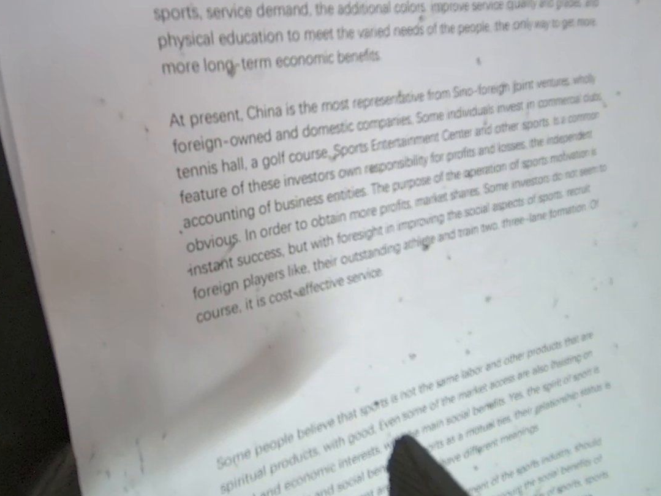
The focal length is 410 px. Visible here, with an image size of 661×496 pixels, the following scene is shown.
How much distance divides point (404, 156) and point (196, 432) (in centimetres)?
9.0

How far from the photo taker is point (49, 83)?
7.5 cm

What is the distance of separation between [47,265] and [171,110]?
1.69 inches

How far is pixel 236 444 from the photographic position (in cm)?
10.9

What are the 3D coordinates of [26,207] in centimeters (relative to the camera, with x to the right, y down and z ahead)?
(-6.5, -0.8, 7.6)

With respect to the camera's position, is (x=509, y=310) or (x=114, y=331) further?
(x=509, y=310)

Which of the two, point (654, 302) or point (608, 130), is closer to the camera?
point (608, 130)

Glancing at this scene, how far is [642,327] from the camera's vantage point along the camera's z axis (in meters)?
0.19

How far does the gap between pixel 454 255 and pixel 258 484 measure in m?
0.09

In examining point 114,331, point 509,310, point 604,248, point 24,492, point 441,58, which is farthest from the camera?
point 604,248

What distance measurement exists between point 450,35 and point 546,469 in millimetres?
145

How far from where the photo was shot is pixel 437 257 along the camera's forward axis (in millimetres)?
135

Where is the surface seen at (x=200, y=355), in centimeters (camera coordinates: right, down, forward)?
(-3.3, 2.6, 10.1)

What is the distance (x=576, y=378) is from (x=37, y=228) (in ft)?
0.60

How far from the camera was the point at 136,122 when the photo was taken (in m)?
0.09

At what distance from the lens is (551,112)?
5.94 inches

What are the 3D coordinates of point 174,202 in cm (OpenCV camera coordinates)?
(-3.7, -1.0, 9.2)

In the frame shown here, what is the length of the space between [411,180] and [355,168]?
19mm

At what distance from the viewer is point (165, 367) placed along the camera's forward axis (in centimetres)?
9.6

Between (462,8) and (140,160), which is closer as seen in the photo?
(140,160)

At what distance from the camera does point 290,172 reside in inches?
4.19

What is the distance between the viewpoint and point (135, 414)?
0.308 feet

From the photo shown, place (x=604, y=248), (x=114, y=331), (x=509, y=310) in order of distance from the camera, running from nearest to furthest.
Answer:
1. (x=114, y=331)
2. (x=509, y=310)
3. (x=604, y=248)
